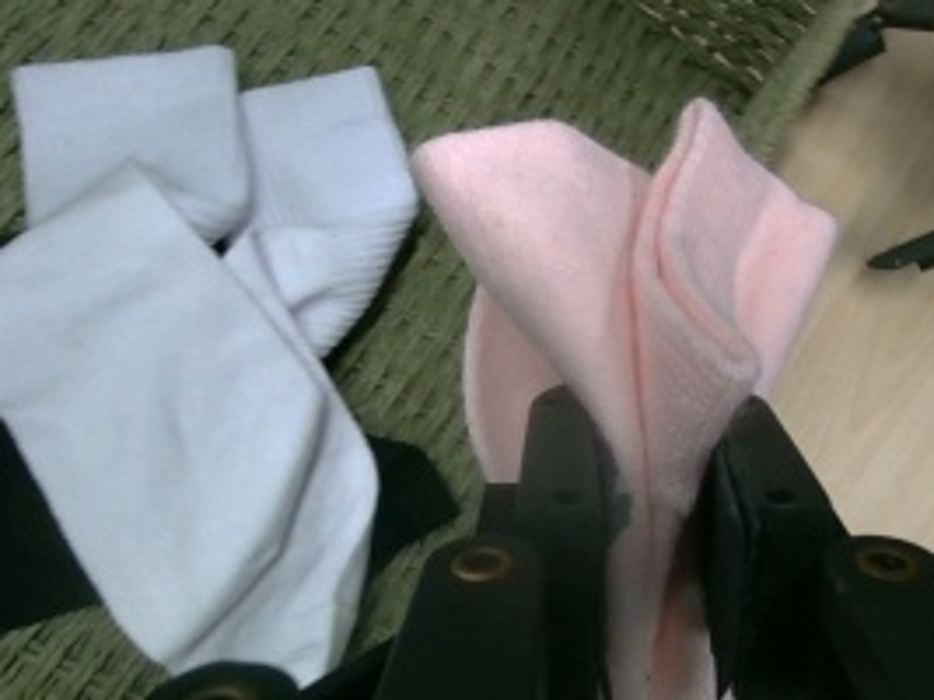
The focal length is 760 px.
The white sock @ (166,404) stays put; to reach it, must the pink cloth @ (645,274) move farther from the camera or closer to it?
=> Farther
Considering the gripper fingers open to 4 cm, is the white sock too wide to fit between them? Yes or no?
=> Yes
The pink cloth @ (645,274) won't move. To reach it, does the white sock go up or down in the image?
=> Up
